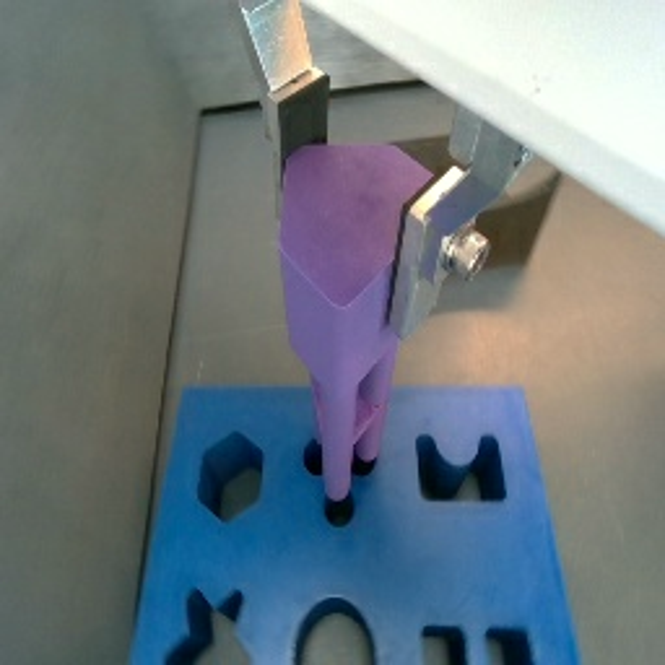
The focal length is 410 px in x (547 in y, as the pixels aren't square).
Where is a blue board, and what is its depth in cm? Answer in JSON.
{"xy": [416, 557], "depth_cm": 22.6}
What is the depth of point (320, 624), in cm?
25.6
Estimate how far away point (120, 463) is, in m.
0.28
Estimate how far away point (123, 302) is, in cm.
32.8
